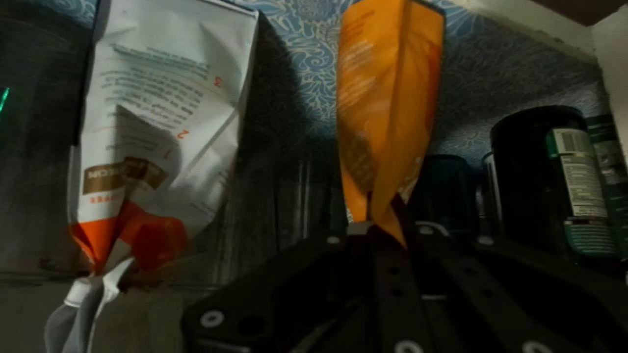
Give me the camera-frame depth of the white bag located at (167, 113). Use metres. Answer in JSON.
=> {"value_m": 0.151}
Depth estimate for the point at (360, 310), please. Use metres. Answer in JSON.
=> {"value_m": 0.090}
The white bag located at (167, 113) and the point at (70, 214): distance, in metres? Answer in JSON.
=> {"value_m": 0.052}
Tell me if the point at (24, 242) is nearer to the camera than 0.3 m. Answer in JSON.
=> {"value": true}
